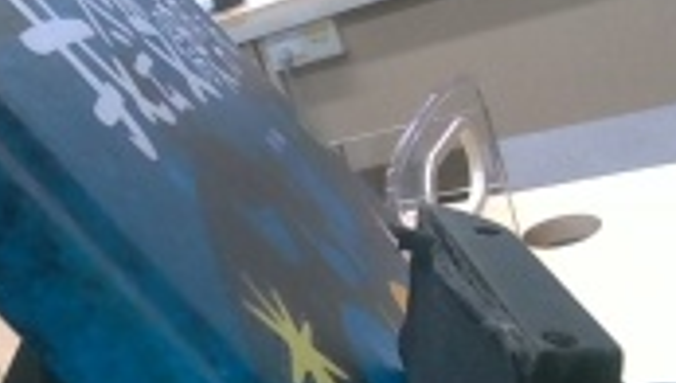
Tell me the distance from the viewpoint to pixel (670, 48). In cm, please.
Pixel (670, 48) sits about 165.8 centimetres away.
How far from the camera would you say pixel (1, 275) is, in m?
Its depth is about 0.060 metres.
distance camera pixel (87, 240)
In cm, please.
It's about 6.1 centimetres away.
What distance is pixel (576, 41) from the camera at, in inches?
I'd say 66.7 inches.
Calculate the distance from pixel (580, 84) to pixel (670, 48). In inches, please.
The distance is about 6.4 inches.
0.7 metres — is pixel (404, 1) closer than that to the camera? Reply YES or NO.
NO
